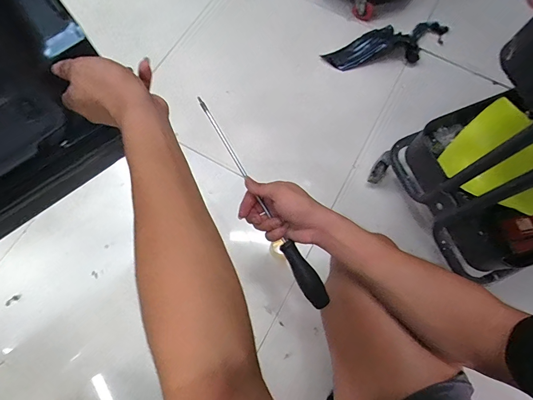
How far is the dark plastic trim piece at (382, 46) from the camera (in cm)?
96.2
